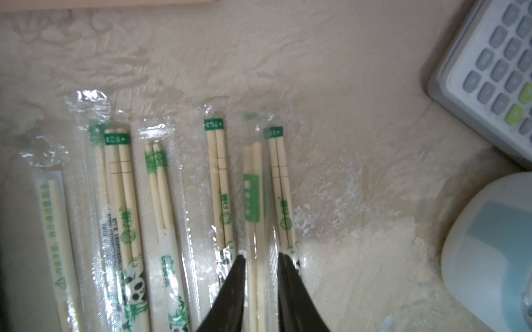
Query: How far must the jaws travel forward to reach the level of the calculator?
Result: Estimated 60mm.
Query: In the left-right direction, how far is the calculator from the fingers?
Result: 131mm right, roughly.
